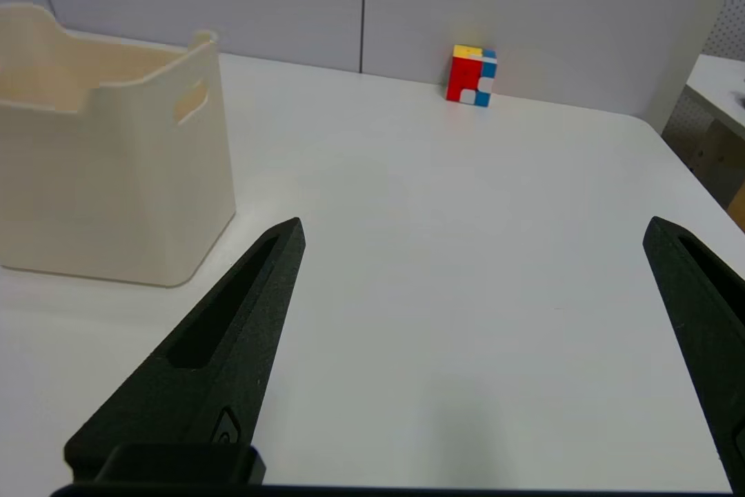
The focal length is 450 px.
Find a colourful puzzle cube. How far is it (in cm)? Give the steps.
Position in the image: (474, 61)
Edges: (467, 103), (476, 48)
Span in the image = sqrt((476 - 467)^2 + (103 - 48)^2) = 56 px
True span: about 6.9 cm
Distance = focal length * true span / span in the image = 450 * 6.9 / 56 = 55.4 cm
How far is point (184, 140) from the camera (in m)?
0.241
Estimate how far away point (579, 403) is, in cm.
24.4
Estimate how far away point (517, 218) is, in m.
0.382
